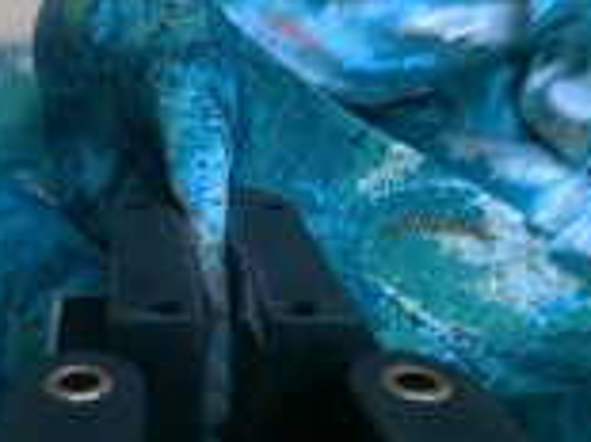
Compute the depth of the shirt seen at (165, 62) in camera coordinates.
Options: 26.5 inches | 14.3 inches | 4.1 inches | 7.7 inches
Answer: 4.1 inches
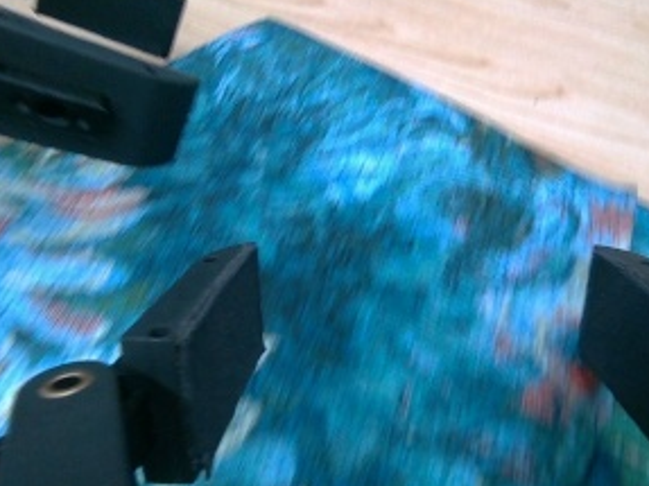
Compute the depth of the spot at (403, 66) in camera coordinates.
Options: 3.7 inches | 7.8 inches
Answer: 7.8 inches
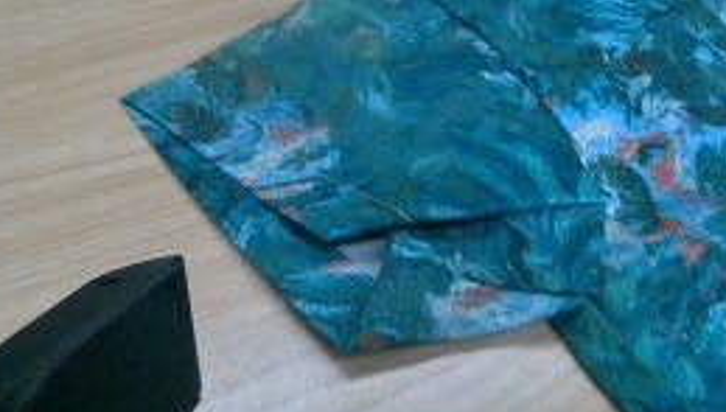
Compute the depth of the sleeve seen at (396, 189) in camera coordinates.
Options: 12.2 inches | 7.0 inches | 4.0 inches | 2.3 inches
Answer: 7.0 inches
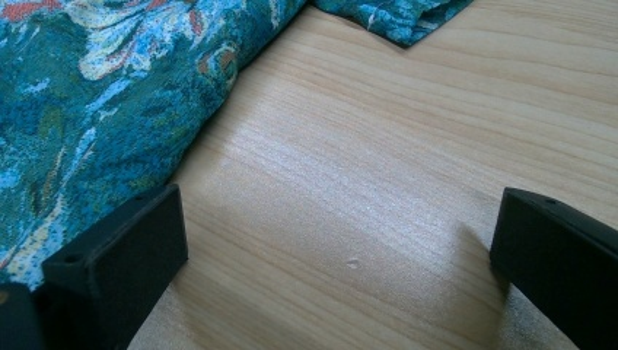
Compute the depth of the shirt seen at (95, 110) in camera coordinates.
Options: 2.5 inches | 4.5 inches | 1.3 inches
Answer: 4.5 inches
